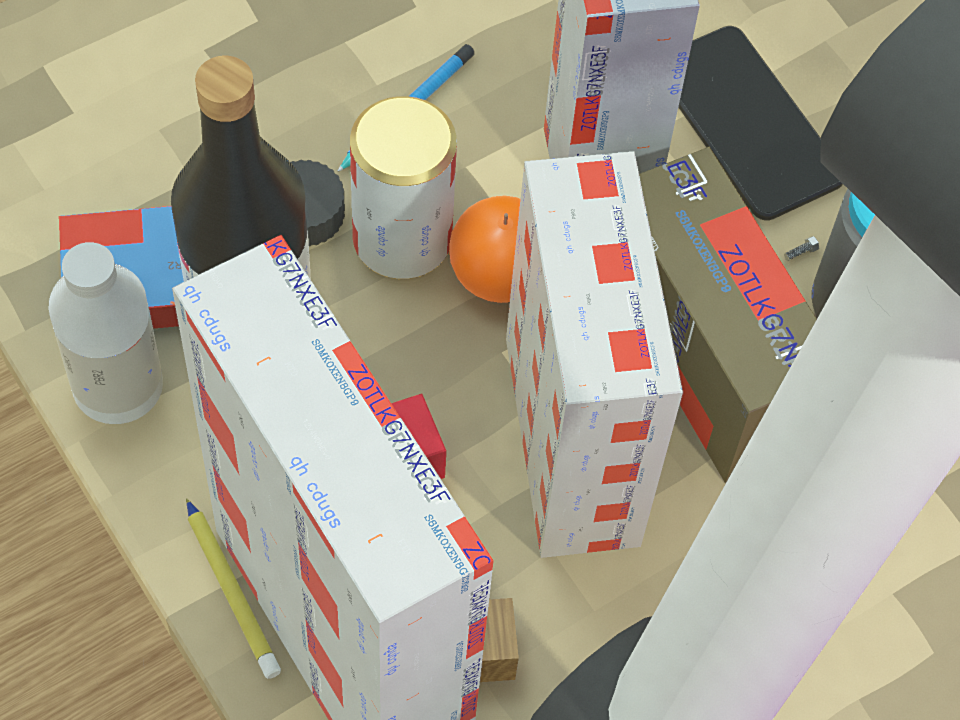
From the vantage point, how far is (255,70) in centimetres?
145.9

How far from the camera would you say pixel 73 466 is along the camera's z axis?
1315mm

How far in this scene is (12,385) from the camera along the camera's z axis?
201.0 centimetres

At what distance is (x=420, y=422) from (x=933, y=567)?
1.086 feet

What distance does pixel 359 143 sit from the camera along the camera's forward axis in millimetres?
1288

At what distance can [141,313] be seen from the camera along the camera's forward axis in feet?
4.085

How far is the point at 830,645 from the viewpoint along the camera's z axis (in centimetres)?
127.6

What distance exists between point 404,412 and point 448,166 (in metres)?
0.154

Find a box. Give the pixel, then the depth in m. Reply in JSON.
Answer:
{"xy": [721, 302], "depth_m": 1.270}

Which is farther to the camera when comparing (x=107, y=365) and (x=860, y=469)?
(x=107, y=365)

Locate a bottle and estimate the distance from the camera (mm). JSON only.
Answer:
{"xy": [105, 336], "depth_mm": 1233}

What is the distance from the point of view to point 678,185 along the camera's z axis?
1308 mm

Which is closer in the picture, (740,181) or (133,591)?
(740,181)

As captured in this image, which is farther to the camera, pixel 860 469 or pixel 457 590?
pixel 457 590

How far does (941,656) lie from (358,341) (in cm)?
41.7

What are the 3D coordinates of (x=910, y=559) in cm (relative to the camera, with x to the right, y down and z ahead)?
(26.8, 12.4, 130.5)

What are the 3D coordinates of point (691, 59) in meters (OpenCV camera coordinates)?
(0.148, -0.210, 1.468)

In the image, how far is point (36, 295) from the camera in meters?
1.369

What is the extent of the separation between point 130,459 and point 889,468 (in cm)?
63.7
